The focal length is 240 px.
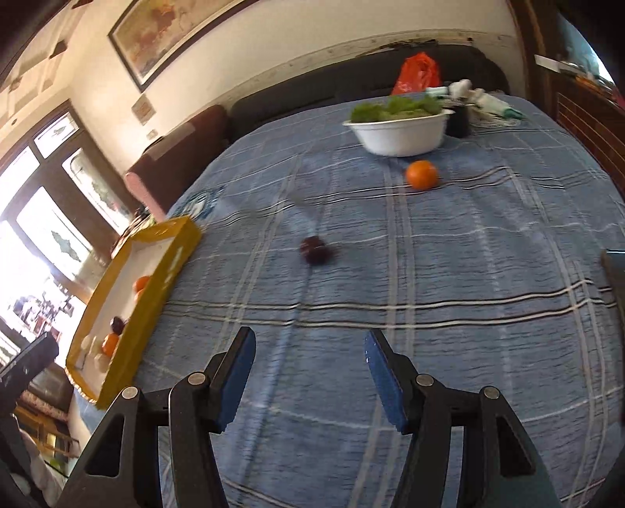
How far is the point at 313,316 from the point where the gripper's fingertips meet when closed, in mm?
60

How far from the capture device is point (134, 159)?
2.194 m

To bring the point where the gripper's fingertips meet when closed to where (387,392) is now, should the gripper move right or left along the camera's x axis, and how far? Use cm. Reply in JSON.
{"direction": "right", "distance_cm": 2.7}

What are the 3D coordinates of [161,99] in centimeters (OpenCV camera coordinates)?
(-138.8, -160.8, 151.5)

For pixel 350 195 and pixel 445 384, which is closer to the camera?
pixel 445 384

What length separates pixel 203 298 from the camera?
257 millimetres

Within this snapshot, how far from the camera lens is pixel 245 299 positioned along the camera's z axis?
0.757ft

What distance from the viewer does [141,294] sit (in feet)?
0.813

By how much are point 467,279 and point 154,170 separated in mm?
1536

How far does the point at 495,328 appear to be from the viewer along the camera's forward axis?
0.403ft

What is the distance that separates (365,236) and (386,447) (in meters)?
0.177

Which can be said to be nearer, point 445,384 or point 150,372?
point 445,384

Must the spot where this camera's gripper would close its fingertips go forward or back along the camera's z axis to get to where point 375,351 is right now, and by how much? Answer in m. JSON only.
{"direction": "back", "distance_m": 0.034}

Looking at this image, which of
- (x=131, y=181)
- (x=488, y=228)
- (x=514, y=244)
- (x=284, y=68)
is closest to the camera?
(x=514, y=244)

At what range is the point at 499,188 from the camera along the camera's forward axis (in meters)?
0.182

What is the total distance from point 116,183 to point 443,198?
364.0cm

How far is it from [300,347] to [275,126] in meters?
0.636

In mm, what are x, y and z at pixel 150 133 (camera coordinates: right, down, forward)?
(-1698, -1469, 1853)

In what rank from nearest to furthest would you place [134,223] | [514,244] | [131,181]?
[514,244] → [131,181] → [134,223]

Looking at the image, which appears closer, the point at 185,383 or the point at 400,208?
the point at 185,383

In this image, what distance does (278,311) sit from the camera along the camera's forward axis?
0.206m

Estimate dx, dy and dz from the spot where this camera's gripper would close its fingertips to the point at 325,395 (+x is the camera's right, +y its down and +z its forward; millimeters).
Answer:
(10, 48, 16)

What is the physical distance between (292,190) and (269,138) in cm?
33.4

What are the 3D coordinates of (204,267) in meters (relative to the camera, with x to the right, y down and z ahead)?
(-0.138, -0.003, 0.295)

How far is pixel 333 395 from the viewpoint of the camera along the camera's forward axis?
144 millimetres

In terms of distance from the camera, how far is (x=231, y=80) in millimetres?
1359

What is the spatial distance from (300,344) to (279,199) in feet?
0.707
